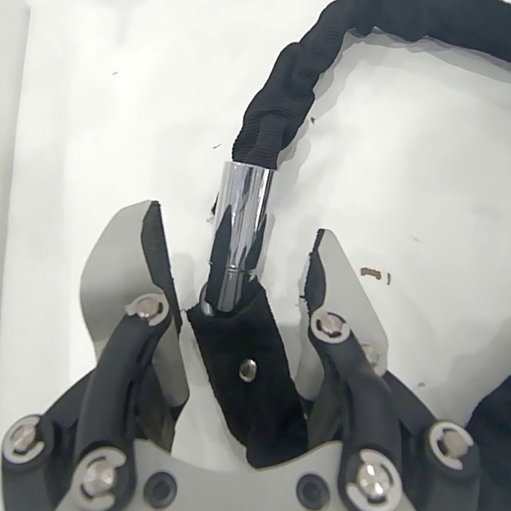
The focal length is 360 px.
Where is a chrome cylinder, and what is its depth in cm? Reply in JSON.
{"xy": [243, 199], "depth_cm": 11.5}
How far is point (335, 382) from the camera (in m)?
0.078
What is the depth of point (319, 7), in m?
0.193
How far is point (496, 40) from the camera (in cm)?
15.6
